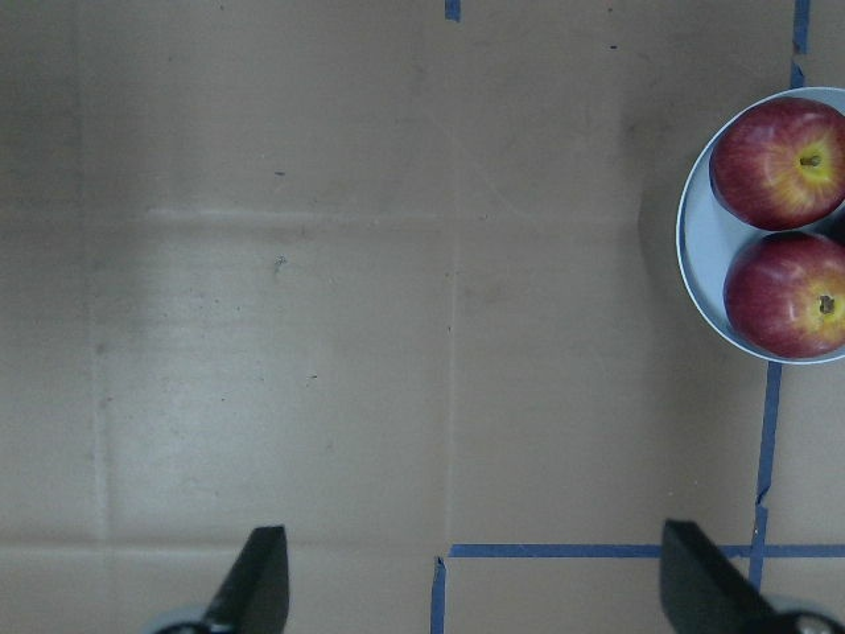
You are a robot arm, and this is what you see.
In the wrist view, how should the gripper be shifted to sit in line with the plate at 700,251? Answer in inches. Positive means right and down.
(6.8, -3.0)

